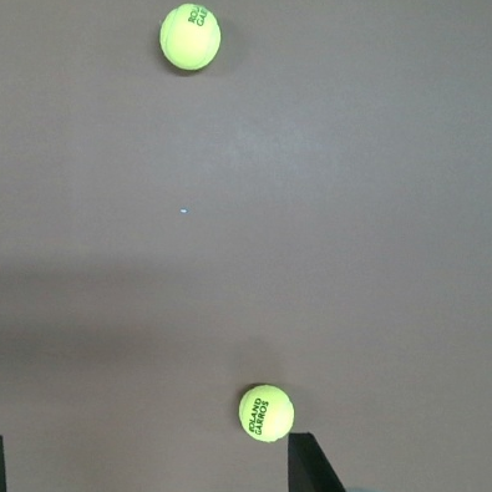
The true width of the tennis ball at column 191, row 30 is 66 millimeters.
